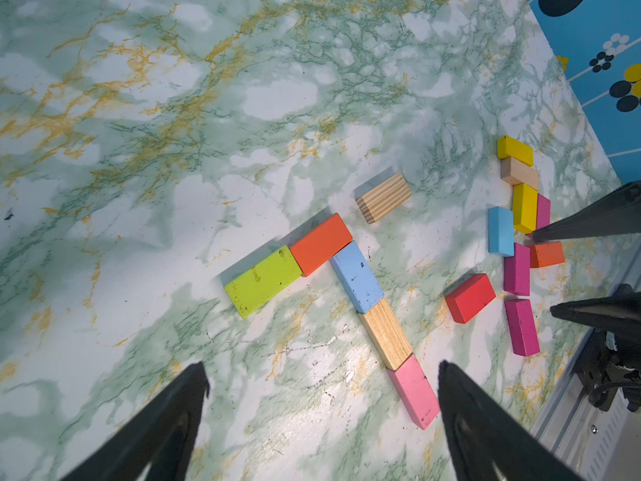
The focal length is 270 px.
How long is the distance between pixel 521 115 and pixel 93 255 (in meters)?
0.576

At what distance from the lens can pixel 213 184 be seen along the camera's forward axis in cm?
23.5

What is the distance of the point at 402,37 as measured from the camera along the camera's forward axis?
1.144 ft

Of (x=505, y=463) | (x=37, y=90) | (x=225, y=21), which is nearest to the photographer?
(x=505, y=463)

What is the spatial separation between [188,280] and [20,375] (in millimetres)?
109

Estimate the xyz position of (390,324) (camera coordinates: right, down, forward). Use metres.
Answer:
(0.068, 0.077, 0.270)

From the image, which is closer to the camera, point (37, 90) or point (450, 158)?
point (37, 90)

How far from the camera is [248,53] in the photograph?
26.3 centimetres

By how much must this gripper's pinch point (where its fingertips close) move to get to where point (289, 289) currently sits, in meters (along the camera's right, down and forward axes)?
(-0.027, -0.004, 0.152)

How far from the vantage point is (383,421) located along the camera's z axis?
0.880ft

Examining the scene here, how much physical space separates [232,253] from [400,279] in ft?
0.587

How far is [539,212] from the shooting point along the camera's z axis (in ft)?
1.255

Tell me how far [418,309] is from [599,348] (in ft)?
1.038

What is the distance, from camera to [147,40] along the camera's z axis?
22.8cm

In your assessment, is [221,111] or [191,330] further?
[221,111]

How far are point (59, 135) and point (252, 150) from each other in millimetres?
144

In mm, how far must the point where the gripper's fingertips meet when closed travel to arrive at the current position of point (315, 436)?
183

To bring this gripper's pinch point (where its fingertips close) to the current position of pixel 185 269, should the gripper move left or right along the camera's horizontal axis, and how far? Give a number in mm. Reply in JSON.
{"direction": "left", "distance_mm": 109}

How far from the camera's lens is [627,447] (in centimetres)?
40.6

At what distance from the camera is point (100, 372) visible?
191 millimetres

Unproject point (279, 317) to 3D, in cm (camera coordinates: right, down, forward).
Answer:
(-3.6, 6.3, 24.3)

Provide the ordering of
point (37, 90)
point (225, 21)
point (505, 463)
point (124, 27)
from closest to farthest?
point (505, 463) → point (37, 90) → point (124, 27) → point (225, 21)

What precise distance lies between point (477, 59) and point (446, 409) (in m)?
0.482

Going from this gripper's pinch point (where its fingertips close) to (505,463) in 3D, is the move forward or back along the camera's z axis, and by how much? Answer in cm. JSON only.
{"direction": "back", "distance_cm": 3.2}

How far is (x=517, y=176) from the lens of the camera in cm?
37.7

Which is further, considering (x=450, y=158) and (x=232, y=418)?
(x=450, y=158)

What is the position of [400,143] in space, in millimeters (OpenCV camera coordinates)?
(96, -111, 323)
